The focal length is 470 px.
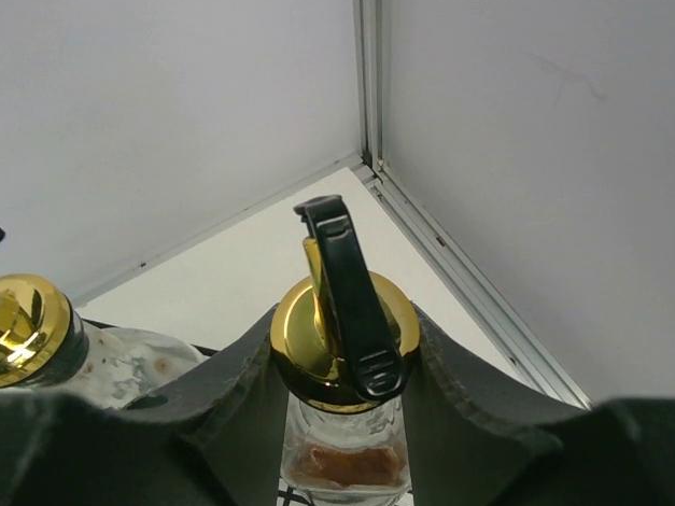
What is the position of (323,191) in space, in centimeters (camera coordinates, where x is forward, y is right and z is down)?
(68.3, -2.0, -9.1)

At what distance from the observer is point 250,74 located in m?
0.521

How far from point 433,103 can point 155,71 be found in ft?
0.976

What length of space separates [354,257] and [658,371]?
16.95 inches

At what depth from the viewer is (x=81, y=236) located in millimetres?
560

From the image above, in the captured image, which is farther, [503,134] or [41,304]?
[503,134]

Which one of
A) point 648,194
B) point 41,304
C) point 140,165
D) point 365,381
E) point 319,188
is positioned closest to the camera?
point 365,381

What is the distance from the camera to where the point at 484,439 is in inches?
2.08

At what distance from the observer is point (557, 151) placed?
0.391 m

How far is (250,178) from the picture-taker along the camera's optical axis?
64.2 centimetres

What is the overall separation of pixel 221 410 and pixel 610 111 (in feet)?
1.170

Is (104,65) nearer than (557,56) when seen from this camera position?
No

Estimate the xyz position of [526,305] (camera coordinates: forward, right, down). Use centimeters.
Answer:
(56.0, 23.2, 6.4)

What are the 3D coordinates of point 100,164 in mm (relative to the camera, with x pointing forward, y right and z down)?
(504, -254, -95)

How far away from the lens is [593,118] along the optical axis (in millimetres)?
341

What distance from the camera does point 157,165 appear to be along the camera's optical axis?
54.5 centimetres

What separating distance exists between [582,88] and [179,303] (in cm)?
50.2

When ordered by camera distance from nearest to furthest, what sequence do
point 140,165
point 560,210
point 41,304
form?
point 41,304
point 560,210
point 140,165

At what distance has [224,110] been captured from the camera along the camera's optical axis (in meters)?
0.539

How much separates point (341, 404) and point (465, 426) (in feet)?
0.171

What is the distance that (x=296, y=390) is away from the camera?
0.373ft

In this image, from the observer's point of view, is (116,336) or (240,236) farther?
(240,236)

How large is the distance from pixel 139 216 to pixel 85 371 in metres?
0.463
